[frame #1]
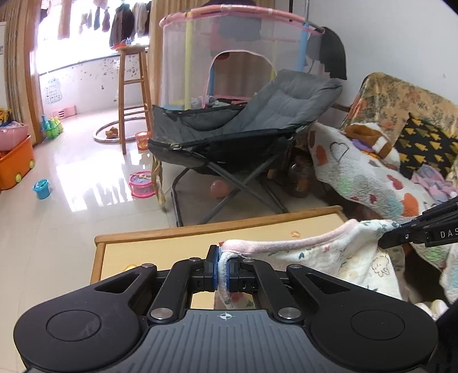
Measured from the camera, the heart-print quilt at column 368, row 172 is 0.93m away.
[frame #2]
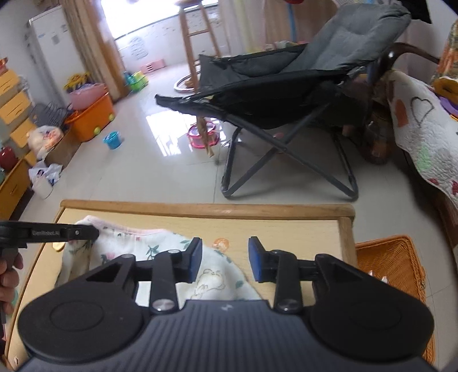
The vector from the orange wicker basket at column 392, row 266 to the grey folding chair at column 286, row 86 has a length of 0.54m.
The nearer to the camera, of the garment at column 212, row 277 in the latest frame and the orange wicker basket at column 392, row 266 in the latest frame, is the garment.
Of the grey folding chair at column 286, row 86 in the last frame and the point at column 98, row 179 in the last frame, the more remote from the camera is the point at column 98, row 179 in the last frame.
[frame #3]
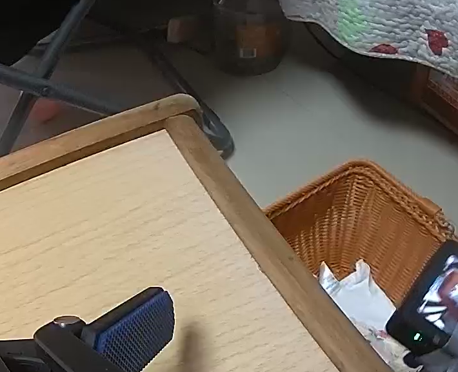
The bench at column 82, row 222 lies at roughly 0.24m from the camera.
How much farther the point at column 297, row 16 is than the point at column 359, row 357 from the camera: 0.88m.
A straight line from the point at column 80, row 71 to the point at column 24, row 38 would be 0.65m long.
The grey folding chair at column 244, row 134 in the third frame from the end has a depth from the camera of 0.83m.
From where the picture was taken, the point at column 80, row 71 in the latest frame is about 1.31m away.
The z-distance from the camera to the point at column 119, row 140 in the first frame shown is 2.16m.
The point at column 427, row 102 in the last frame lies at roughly 1.09m from the camera.
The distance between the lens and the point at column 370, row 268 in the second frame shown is 0.47m.
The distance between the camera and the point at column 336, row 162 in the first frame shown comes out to 1.12m.
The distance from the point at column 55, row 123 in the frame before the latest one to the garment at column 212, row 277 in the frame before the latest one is 1.99m.
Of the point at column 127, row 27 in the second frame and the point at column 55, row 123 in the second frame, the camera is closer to the point at column 55, row 123 in the second frame.
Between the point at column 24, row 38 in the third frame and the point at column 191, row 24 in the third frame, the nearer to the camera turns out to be the point at column 24, row 38 in the third frame.
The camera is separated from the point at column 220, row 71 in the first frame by 2.65m.
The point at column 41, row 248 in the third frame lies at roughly 0.23m from the camera.
